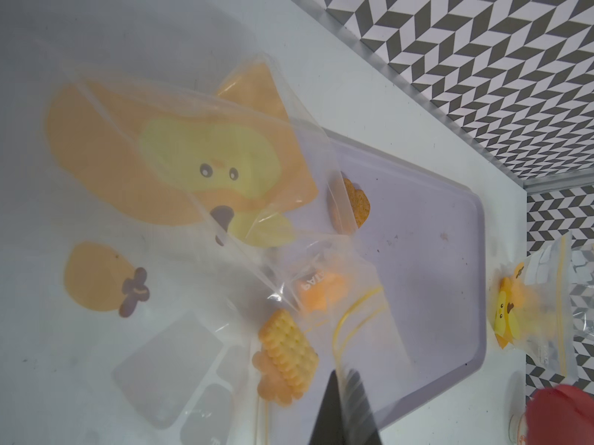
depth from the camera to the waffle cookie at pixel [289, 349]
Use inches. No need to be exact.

7 in

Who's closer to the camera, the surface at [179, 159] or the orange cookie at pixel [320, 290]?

the surface at [179, 159]

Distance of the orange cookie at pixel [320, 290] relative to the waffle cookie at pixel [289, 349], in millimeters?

54 mm

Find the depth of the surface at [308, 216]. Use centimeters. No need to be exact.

22 cm

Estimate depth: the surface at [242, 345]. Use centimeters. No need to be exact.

18 cm

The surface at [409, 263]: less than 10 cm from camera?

no

